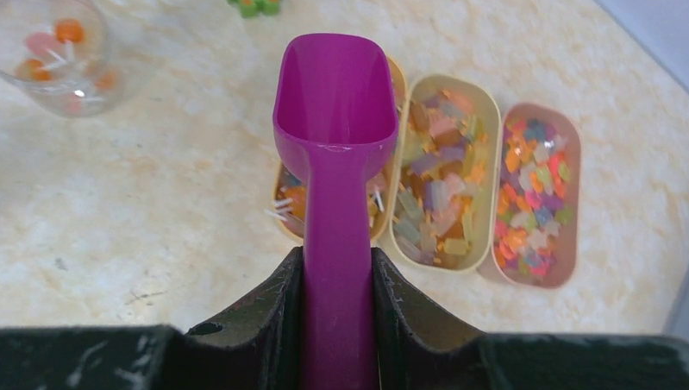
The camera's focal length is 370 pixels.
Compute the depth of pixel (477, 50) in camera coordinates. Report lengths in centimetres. 43.2 centimetres
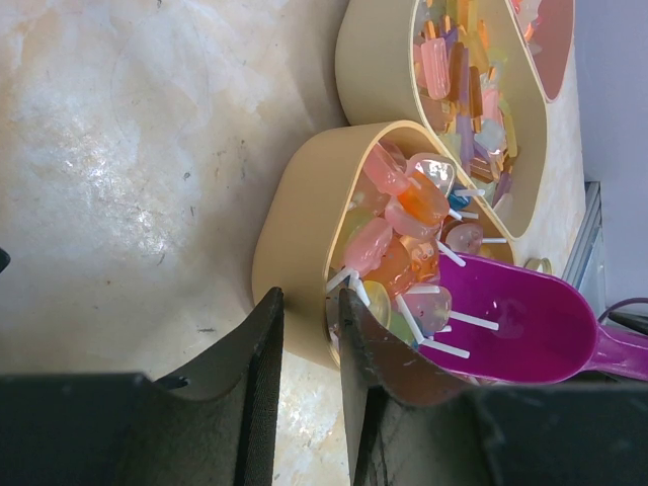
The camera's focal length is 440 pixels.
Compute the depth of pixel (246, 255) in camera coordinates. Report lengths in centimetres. 17.0 centimetres
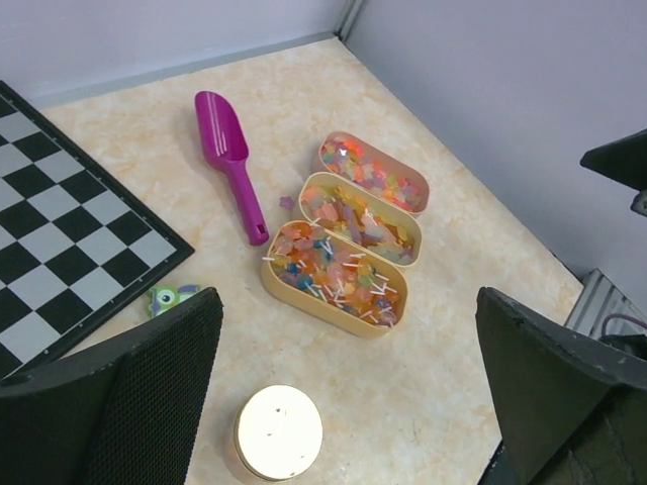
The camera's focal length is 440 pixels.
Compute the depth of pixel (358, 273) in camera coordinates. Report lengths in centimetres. 58.6 centimetres
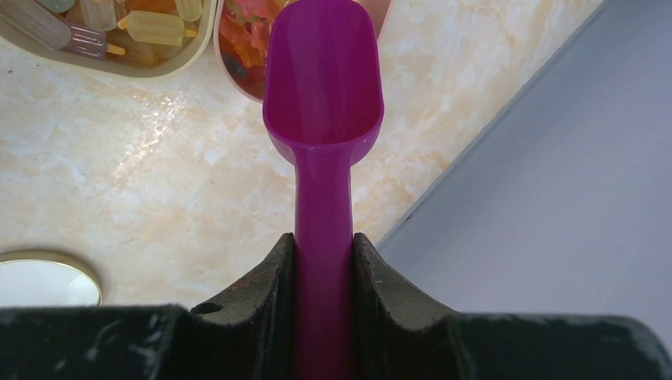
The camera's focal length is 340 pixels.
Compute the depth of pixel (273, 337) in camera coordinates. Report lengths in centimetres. 7.4 centimetres
